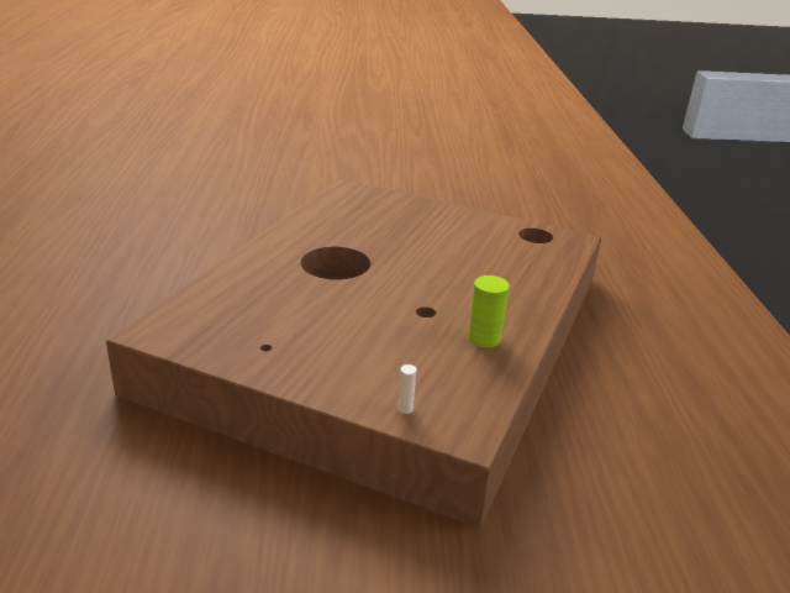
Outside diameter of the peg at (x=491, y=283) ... 1.2cm
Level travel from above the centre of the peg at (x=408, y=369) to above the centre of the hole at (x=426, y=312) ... 5.9cm
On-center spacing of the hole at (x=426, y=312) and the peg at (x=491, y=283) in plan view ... 2.6cm
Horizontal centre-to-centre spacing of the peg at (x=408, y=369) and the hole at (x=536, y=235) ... 14.5cm
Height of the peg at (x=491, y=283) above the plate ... 2.3cm
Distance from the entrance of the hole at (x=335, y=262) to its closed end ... 1.5cm
